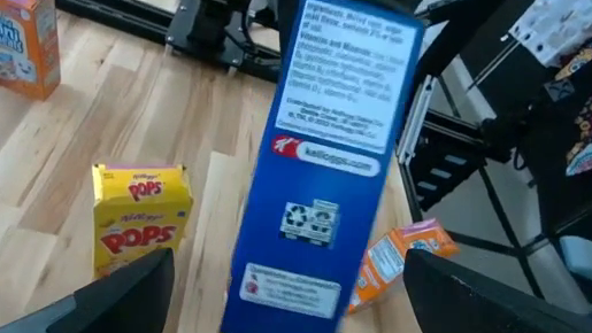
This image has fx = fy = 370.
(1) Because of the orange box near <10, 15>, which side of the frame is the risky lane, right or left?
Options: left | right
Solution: left
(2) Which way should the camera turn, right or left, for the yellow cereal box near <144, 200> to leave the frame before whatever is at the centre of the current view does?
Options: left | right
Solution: right
